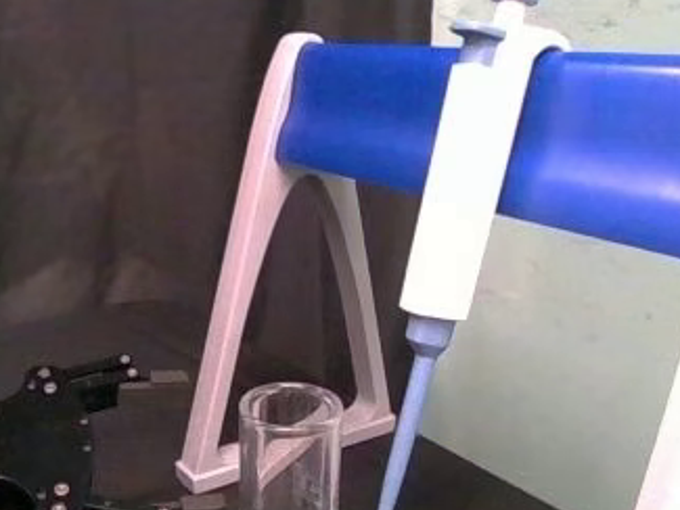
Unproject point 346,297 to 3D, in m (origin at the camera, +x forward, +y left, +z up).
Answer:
(0.567, -0.003, -0.029)

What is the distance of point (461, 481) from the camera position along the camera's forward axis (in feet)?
1.79

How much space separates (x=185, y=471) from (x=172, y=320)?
29.4 cm

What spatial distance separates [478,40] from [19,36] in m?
0.51

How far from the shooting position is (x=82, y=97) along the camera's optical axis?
0.75m

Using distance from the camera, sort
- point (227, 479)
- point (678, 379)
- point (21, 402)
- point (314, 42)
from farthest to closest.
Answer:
point (227, 479) > point (314, 42) > point (21, 402) > point (678, 379)

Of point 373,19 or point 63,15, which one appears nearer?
point 63,15

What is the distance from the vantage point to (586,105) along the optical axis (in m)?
0.33

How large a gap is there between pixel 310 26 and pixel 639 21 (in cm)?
29.5

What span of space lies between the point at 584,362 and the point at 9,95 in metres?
0.61

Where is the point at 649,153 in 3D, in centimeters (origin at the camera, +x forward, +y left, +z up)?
(31.3, -10.9, 3.6)

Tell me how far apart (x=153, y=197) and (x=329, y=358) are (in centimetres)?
27.7

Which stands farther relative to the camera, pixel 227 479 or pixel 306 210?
pixel 306 210

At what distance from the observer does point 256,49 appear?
32.41 inches

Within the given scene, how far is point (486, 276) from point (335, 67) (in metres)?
0.52

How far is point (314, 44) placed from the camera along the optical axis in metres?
0.47

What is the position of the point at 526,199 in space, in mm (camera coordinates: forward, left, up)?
(349, -74, 22)

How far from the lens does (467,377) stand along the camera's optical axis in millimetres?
985

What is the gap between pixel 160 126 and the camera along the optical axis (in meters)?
0.80

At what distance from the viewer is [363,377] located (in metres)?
0.60

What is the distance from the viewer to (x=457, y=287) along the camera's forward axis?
345mm

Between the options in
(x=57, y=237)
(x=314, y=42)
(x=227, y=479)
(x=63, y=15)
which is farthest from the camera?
(x=57, y=237)

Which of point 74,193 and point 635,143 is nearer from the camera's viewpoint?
point 635,143
